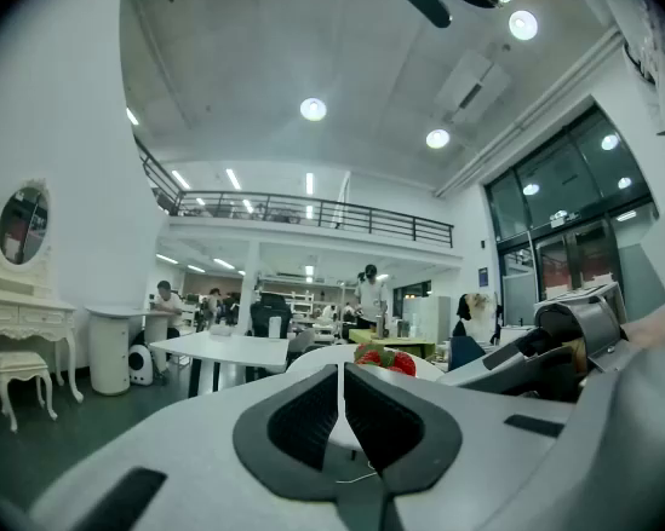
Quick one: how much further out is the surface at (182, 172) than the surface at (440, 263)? Around 1.16 m.
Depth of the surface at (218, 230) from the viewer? Around 4.04 m.
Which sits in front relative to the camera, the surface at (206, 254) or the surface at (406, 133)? The surface at (406, 133).
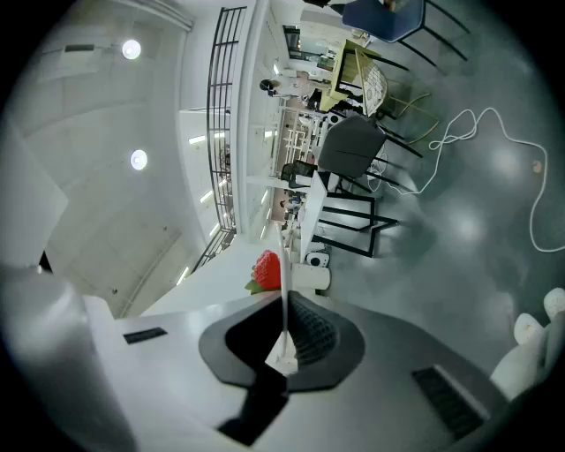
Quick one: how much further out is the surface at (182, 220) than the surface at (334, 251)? Around 3.13 m.
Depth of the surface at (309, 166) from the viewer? Around 2.04 m.
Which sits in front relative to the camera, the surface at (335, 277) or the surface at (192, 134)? The surface at (335, 277).
